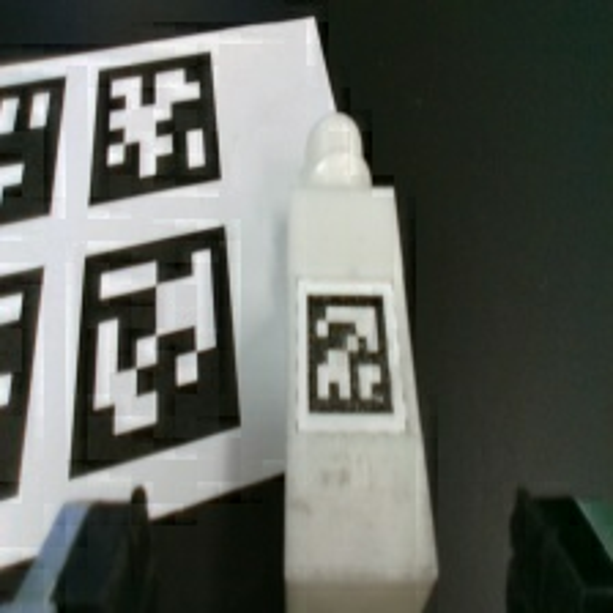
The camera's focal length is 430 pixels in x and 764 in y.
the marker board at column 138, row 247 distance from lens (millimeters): 152
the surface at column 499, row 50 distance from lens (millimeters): 205
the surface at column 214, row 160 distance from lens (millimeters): 170
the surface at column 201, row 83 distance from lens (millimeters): 187
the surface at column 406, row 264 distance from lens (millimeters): 155
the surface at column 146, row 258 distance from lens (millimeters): 151
